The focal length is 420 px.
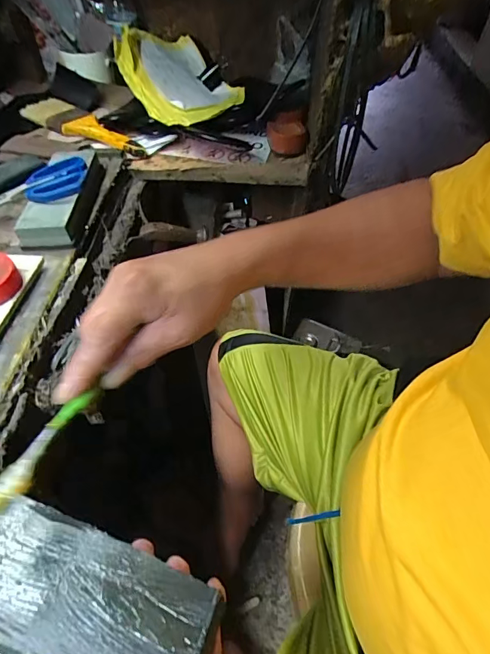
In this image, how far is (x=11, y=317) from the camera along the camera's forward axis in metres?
0.42

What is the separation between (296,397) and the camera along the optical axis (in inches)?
22.70

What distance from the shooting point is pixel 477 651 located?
0.740 ft

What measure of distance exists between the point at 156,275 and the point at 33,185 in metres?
0.34

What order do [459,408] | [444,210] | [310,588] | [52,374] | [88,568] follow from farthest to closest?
1. [310,588]
2. [52,374]
3. [444,210]
4. [459,408]
5. [88,568]

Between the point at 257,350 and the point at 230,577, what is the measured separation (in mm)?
532

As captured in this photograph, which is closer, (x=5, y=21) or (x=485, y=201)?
(x=485, y=201)

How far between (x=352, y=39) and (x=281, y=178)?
0.19 m

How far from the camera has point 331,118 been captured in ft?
1.93

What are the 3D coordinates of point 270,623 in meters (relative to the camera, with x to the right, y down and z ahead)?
(0.050, 0.578, 0.819)

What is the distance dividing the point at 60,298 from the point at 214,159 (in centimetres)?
35.1

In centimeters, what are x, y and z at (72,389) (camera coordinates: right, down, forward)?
(-11.5, 4.1, 27.5)

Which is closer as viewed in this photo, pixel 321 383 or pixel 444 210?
pixel 444 210

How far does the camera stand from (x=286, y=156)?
2.180ft

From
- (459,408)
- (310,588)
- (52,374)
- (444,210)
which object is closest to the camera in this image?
(459,408)

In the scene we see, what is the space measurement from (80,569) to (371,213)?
0.35m

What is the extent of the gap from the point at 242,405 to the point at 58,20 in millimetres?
760

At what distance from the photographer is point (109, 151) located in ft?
2.06

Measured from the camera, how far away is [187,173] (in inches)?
25.07

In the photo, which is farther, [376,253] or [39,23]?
[39,23]

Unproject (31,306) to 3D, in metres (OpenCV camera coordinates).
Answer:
(-0.224, -0.022, 0.434)

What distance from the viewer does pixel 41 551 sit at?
25.9cm

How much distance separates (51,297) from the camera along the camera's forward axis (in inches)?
17.36
